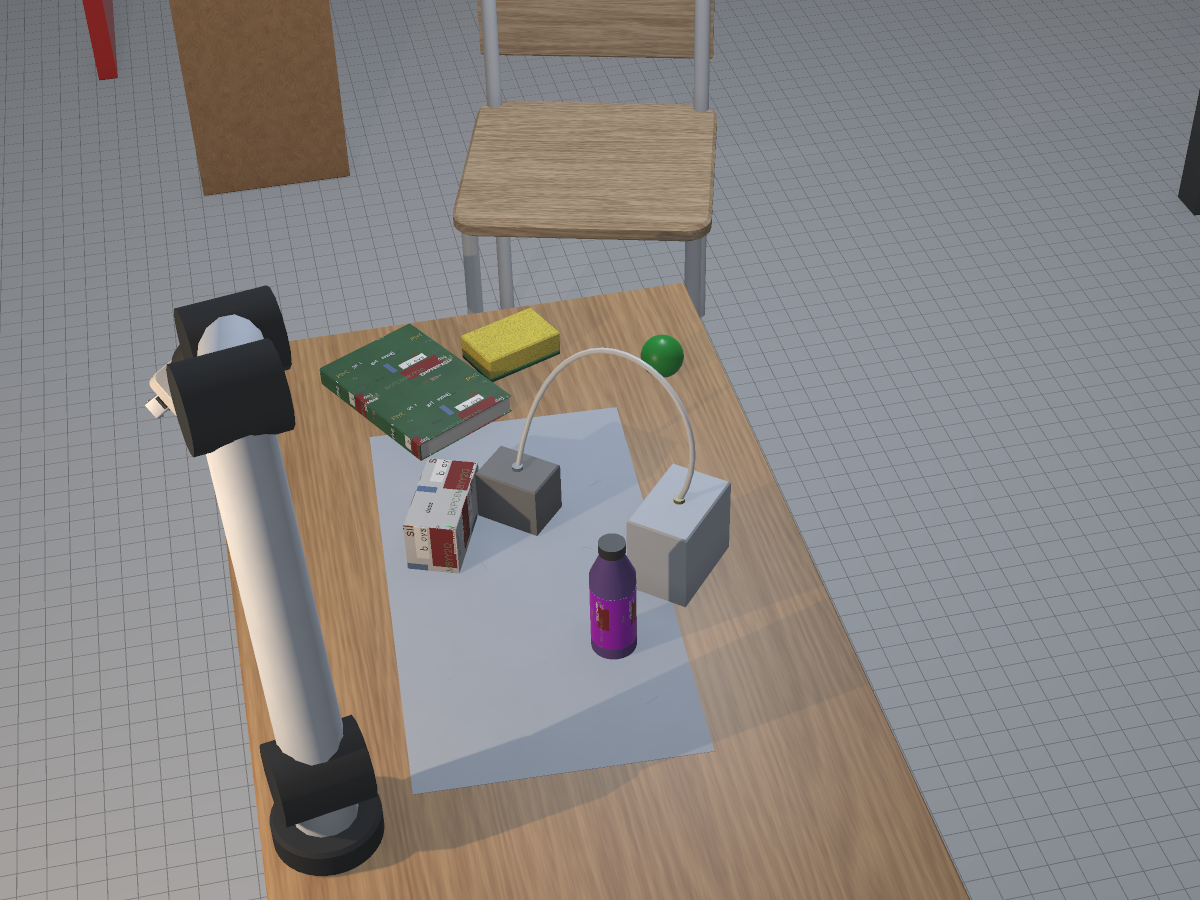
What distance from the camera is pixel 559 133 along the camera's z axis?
3418 mm

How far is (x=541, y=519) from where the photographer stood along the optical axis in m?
2.262

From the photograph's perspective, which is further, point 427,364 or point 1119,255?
point 1119,255

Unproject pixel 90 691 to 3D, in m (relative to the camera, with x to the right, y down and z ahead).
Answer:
(-0.807, 0.383, 3.014)

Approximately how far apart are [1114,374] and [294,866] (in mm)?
2200

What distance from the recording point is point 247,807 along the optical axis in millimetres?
2826

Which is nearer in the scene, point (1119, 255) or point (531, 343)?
point (531, 343)

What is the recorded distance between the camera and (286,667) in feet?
5.852

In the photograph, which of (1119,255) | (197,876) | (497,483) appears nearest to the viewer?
(497,483)

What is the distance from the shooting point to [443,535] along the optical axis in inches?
86.00

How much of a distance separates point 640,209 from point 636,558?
118.4 centimetres

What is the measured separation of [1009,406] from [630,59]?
1527 millimetres

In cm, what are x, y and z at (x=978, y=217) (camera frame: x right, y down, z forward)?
(79.9, -49.1, 401.7)

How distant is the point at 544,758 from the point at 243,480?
0.493 metres

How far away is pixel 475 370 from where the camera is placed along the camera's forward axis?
97.63 inches

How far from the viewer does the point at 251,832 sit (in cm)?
279.0

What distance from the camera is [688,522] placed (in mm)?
2126
